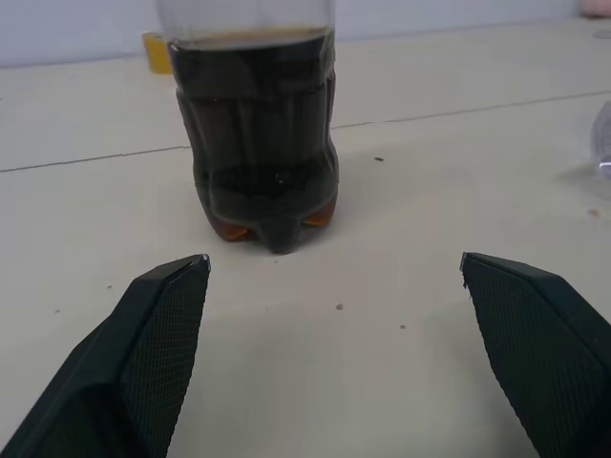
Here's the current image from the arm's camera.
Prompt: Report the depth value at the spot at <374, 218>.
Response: About 0.179 metres from the camera.

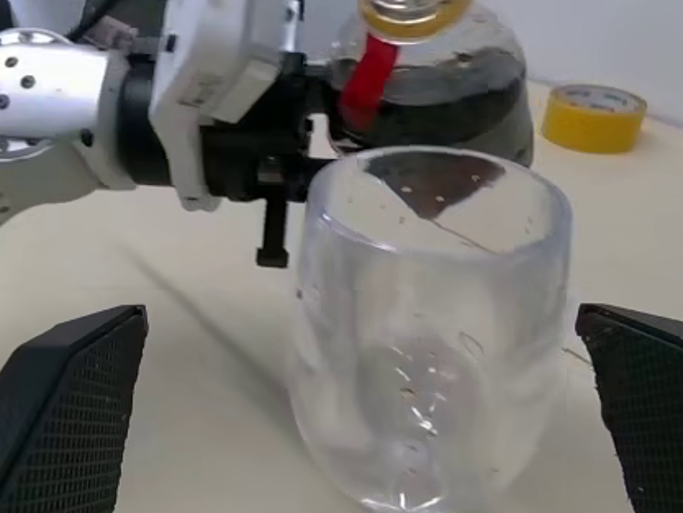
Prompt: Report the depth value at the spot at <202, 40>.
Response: About 0.186 metres from the camera.

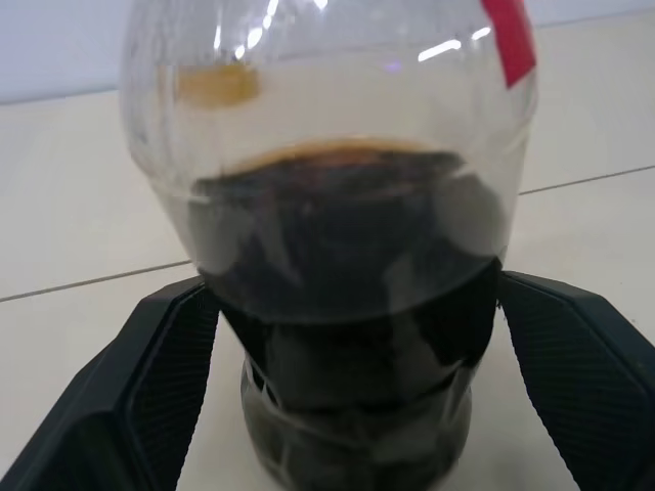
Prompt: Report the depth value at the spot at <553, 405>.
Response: About 0.075 metres from the camera.

